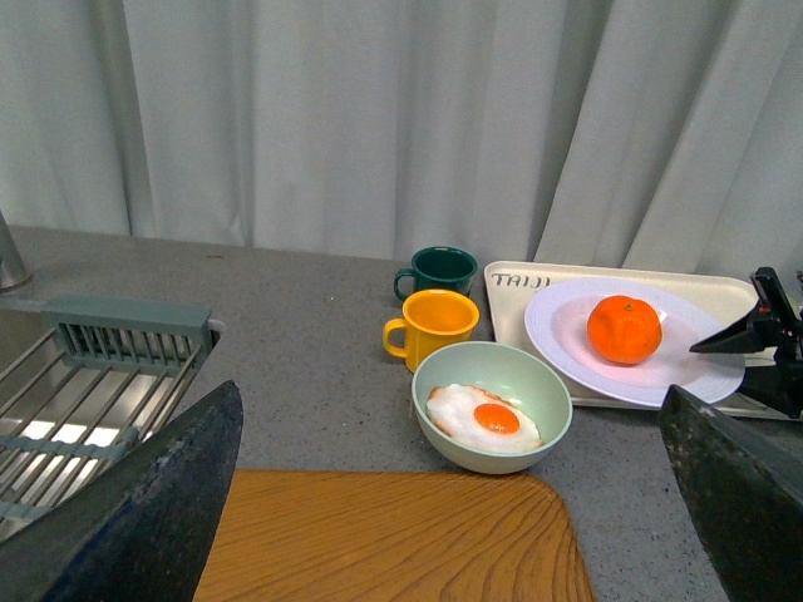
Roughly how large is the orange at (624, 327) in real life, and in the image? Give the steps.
True size ~ 7.3 cm
Opposite edges: (624, 296), (624, 364)
Apparent size = 364 - 296 = 68 px
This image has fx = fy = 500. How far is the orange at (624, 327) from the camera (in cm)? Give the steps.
Distance from the camera = focal length * true size / apparent size = 500 * 7.3 / 68 = 53.7 cm
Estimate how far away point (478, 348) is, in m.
0.476
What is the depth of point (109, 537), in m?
0.062
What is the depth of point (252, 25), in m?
0.572
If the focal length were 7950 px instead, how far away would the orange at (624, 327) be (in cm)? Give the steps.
Distance from the camera = focal length * true size / apparent size = 7950 * 7.3 / 68 = 853.5 cm
